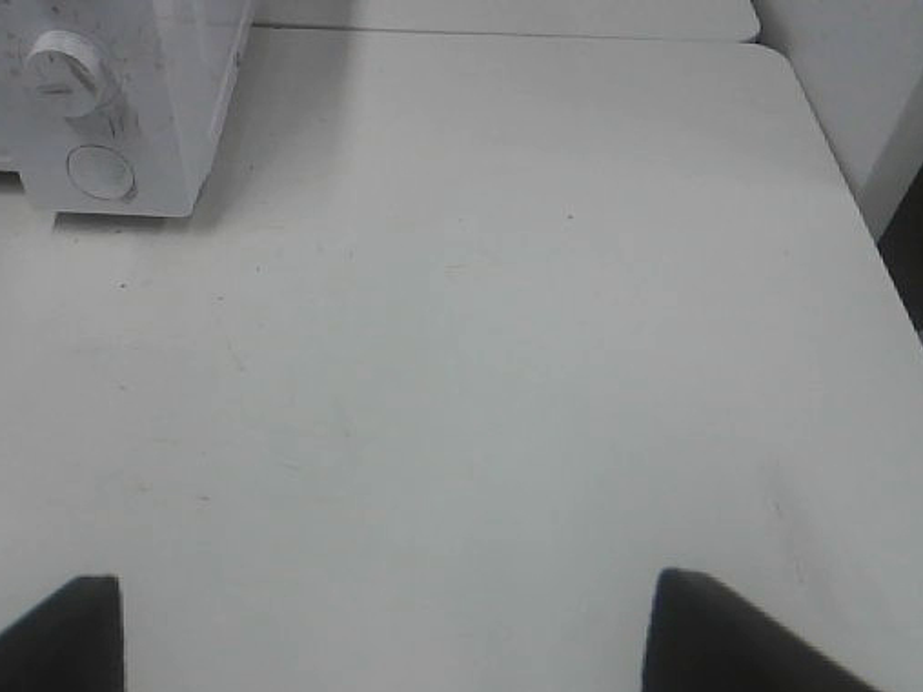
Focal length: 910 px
What distance is the microwave at x=150, y=91 from the robot's fingertips? Use inches. Round it. Just the number.

16

